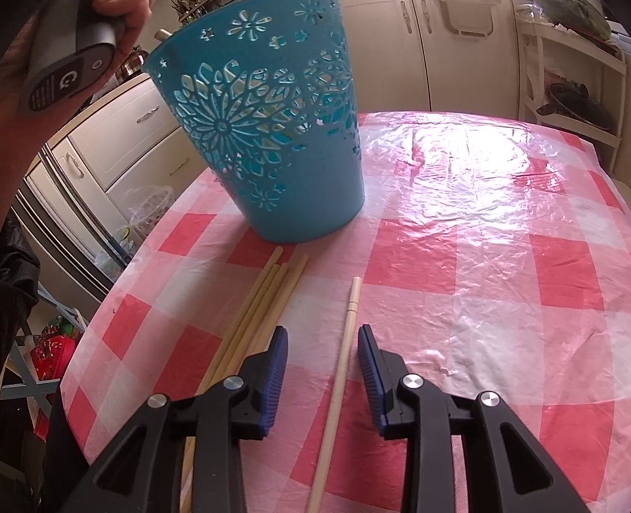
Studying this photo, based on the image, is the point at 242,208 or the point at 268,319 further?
the point at 242,208

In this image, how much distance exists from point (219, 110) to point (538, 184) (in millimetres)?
246

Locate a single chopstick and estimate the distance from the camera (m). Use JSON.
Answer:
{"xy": [342, 359], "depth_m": 0.122}

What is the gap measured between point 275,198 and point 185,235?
13.9 centimetres

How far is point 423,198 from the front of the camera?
18.4 centimetres

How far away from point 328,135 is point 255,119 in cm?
4.2

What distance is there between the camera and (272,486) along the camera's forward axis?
8.4cm

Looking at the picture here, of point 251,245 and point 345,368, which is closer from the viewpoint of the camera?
point 345,368

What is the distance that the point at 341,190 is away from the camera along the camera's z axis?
16.7 centimetres

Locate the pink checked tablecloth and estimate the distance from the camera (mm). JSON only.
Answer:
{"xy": [491, 262], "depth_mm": 131}

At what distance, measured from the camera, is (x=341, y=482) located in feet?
0.26

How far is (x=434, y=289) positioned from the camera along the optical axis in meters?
0.13

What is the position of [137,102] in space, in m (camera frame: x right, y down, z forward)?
(-0.821, -0.721, 0.822)

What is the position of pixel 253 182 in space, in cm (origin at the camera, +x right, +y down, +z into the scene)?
(-3.7, -4.5, 14.8)

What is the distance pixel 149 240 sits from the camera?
0.845 feet

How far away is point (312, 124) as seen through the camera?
12.4 centimetres

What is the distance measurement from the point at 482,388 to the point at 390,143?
0.24 metres

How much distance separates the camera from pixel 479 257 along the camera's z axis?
136mm

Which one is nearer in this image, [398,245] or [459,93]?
[398,245]
